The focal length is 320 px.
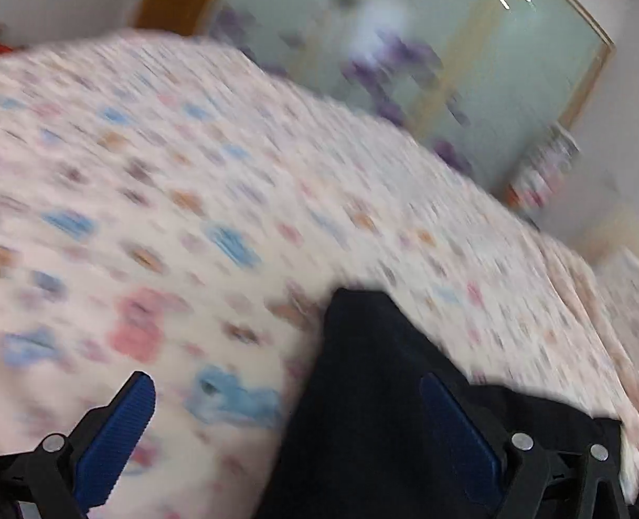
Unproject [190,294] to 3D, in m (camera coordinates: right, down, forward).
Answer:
(-0.078, 0.021, 0.182)

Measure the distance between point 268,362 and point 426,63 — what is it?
6.861ft

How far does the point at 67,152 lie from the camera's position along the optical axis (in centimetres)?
21.8

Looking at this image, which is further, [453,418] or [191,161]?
[191,161]

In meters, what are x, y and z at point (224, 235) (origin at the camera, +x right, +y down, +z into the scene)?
(-0.073, -0.019, 0.243)

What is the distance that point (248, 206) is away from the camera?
288mm

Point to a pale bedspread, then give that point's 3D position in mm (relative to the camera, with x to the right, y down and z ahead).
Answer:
(80, 177), at (-193, -72, 205)

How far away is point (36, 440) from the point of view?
78 mm

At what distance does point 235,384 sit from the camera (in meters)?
0.150

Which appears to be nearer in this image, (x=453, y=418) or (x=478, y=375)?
(x=453, y=418)

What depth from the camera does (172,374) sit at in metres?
0.137

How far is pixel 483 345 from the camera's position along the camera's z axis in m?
0.311

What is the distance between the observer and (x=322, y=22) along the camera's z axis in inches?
62.86

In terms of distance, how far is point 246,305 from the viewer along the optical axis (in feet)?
0.661

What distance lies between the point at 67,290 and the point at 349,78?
6.690 ft

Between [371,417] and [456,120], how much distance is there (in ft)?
7.037

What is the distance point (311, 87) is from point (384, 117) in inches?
19.49
